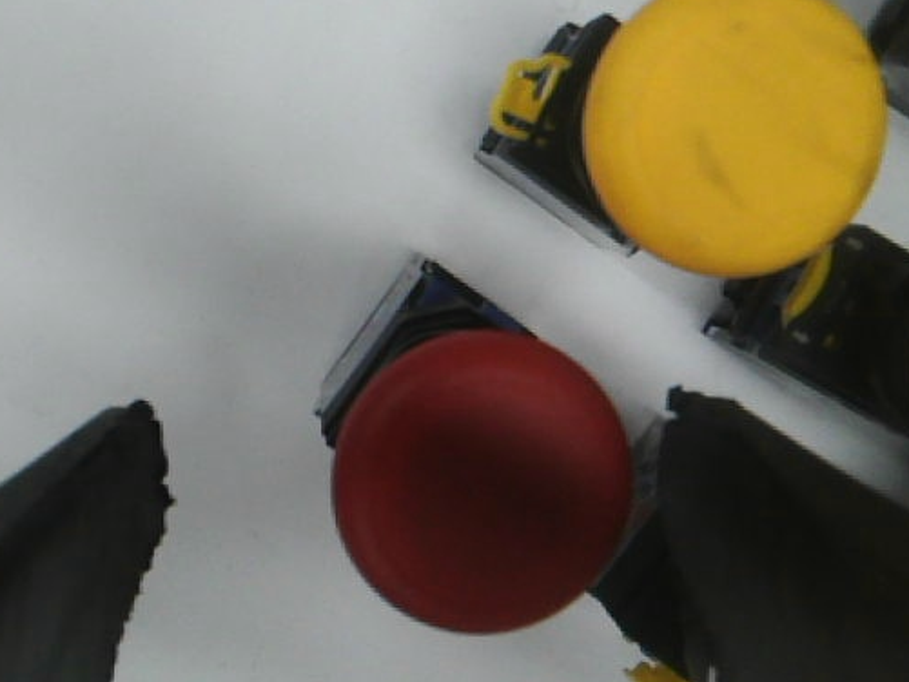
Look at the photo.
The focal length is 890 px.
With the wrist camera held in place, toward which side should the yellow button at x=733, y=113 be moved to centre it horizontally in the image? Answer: Left.
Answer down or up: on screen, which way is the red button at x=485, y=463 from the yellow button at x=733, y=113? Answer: Down.
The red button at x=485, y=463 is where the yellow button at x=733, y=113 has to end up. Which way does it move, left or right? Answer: Left.
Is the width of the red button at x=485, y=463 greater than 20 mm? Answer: Yes.
